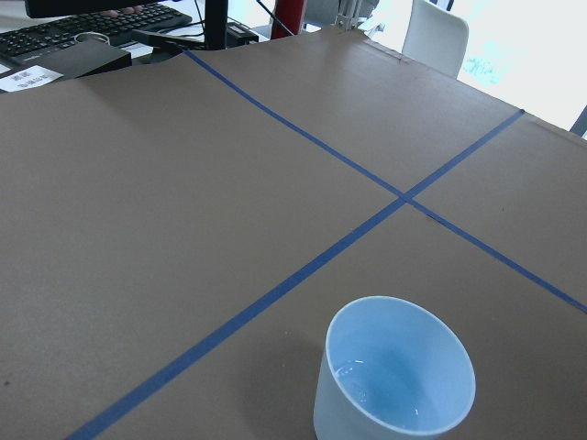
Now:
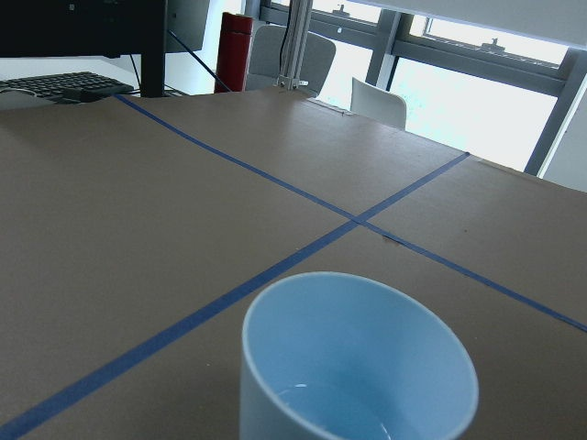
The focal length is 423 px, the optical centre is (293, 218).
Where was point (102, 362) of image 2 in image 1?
[213, 328]
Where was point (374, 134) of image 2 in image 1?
[429, 88]
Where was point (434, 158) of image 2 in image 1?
[486, 118]
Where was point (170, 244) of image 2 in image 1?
[249, 224]
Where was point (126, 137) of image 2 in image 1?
[200, 103]
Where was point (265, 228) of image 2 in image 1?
[325, 207]
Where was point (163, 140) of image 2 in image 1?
[233, 106]
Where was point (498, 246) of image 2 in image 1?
[531, 226]
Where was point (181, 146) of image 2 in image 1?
[248, 113]
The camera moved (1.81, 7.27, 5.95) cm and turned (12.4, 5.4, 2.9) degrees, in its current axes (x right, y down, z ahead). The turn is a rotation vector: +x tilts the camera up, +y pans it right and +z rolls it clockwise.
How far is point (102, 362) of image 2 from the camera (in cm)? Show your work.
Match in image 1: (213, 328)
Lens distortion: small
Corrected for the turn = (213, 328) rotated by (-12.4, -5.4, -2.9) degrees = (170, 443)
Disparity in y = 443 - 362 = 81 px
Pixels from centre = 443 - 218 = 225 px
Depth = (focal length × move down - pixels from centre × move ahead) / disparity = (423 × 7.27 - 225 × 5.95) / 81 = (3075.21 - 1338.75) / 81 = 1736.46 / 81 = 21.4 cm
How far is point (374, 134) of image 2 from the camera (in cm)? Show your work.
Match in image 1: (429, 88)
Lens distortion: small
Corrected for the turn = (429, 88) rotated by (-12.4, -5.4, -2.9) degrees = (377, 180)
Disparity in y = 180 - 134 = 46 px
Pixels from centre = 180 - 218 = -38 px
Depth = (focal length × move down - pixels from centre × move ahead) / disparity = (423 × 7.27 - (-38) × 5.95) / 46 = (3075.21 - (-226.1)) / 46 = 3301.31 / 46 = 71.8 cm
